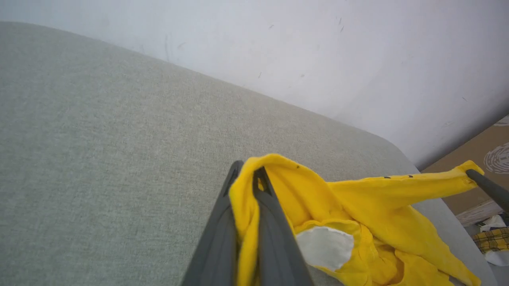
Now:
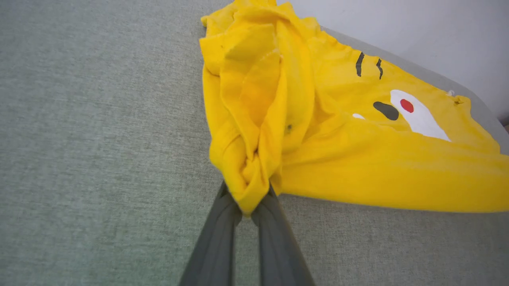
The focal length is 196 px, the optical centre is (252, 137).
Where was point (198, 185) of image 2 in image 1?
[188, 203]
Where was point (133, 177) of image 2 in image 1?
[146, 198]
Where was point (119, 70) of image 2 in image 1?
[134, 130]
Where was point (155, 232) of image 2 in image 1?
[161, 233]
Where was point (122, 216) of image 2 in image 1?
[139, 223]
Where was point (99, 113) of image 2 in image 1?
[122, 157]
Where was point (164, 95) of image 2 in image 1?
[164, 147]
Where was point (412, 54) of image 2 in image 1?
[343, 115]
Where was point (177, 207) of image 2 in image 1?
[174, 217]
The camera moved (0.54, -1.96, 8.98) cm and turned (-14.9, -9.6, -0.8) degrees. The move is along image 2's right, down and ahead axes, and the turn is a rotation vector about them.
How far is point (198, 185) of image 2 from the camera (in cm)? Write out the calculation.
In image 1: (188, 203)
Lens distortion: small
Without the rotation = (188, 203) rotated by (14.9, 9.6, 0.8) degrees = (225, 148)
Shift in y = 148 - 185 = -37 px
Pixels from centre = 148 - 137 = 11 px
Depth = (focal length * move down - pixels from centre * move ahead) / shift = (196 * (-1.96) - 11 * 8.98) / (-37) = (-384.16 - 98.78) / (-37) = -482.94 / (-37) = 13.1 cm
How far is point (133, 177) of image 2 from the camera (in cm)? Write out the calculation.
In image 1: (146, 198)
Lens distortion: small
Without the rotation = (146, 198) rotated by (14.9, 9.6, 0.8) degrees = (188, 142)
Shift in x = 188 - 133 = 55 px
Pixels from centre = 188 - 252 = -64 px
Depth = (focal length * move right - pixels from centre * move ahead) / shift = (196 * 0.54 - (-64) * 8.98) / 55 = (105.84 - (-574.72)) / 55 = 680.56 / 55 = 12.4 cm
